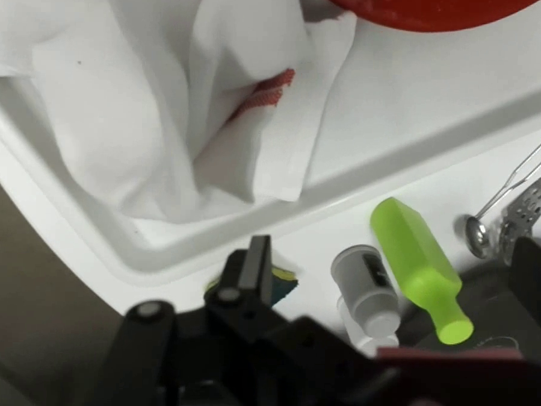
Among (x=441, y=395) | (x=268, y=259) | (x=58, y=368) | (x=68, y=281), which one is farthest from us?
(x=58, y=368)

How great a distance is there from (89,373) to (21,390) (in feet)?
0.653

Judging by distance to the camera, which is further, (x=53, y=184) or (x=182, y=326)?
(x=53, y=184)

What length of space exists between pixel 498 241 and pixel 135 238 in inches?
12.19

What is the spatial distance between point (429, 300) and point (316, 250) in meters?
0.113

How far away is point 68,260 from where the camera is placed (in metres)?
0.365

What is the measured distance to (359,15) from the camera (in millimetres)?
257

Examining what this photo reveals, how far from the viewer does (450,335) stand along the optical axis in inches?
10.19

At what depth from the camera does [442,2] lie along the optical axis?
0.255 m

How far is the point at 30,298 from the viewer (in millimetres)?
1289

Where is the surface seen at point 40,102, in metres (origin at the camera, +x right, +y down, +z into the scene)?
(-0.145, -0.064, 0.293)

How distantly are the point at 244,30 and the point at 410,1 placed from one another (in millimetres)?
99

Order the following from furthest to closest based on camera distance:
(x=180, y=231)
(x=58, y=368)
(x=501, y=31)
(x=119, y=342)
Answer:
(x=58, y=368) → (x=180, y=231) → (x=501, y=31) → (x=119, y=342)

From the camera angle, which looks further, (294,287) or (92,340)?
(92,340)

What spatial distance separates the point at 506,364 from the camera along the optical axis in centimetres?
9.1

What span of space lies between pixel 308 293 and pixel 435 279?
0.141m

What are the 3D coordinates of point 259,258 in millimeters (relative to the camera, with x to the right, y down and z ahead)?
(-3, 17, 138)

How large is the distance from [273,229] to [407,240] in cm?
9.6

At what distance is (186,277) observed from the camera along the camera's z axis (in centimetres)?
37.0

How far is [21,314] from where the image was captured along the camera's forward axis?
1.314m

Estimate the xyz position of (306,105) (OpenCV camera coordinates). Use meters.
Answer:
(0.024, -0.066, 0.297)

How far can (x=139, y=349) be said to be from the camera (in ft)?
0.316

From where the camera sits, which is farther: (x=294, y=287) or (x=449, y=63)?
(x=294, y=287)
